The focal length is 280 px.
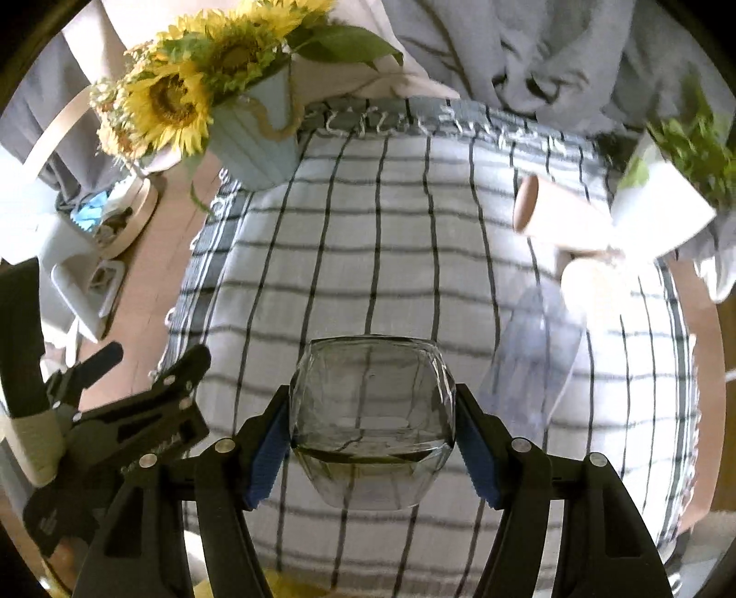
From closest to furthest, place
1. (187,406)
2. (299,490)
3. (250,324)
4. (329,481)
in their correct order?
1. (329,481)
2. (187,406)
3. (299,490)
4. (250,324)

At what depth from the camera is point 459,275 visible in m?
0.276

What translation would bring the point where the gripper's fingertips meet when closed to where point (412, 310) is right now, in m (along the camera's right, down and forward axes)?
(0.038, -0.041, 0.139)

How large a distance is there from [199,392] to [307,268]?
0.595ft

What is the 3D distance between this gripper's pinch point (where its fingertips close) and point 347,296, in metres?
0.161

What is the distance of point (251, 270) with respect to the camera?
29.7 cm

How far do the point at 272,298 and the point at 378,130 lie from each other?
0.955ft

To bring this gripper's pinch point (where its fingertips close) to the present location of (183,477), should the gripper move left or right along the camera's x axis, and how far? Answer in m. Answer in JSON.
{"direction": "left", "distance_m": 0.055}

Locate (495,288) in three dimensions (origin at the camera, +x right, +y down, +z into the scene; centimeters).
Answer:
(12.6, -2.7, 26.9)

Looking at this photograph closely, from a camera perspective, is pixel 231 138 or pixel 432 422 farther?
pixel 231 138

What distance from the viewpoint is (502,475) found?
2.45 inches

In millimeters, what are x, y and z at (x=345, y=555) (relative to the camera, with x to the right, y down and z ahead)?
(-25, 227, 195)

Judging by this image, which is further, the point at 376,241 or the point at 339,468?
the point at 376,241

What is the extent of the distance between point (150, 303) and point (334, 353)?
0.358 meters

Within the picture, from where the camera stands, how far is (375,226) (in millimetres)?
304

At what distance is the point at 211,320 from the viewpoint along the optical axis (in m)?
0.281

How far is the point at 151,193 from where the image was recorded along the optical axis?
0.359 metres

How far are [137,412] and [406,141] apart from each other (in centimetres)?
42.2

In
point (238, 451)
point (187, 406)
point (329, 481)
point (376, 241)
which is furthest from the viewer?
point (376, 241)

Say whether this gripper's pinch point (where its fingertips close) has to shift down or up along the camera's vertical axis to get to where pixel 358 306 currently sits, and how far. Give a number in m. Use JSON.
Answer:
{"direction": "up", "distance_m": 0.045}

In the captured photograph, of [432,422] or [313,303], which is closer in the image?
[432,422]

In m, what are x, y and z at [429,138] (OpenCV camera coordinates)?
(0.083, -0.253, 0.344)

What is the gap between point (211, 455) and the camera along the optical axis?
64mm

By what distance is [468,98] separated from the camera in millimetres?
320

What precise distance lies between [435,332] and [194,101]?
29.2 cm

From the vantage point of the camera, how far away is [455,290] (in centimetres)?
27.1

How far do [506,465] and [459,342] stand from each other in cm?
19.5
